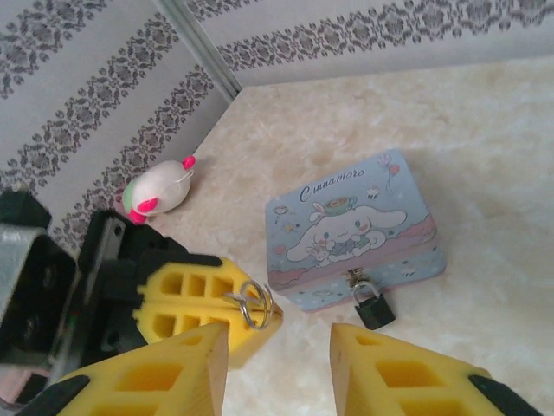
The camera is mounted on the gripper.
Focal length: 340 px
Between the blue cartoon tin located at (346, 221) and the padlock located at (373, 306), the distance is 8.9 centimetres.
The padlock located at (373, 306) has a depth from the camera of 33.9 centimetres.
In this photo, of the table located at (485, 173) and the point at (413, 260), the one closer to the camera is the point at (413, 260).
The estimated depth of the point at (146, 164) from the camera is 77.1 centimetres.
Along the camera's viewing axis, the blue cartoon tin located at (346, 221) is 35.6 centimetres out.
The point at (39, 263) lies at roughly 12.0 centimetres from the camera.
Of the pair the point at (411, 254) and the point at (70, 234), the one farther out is the point at (70, 234).
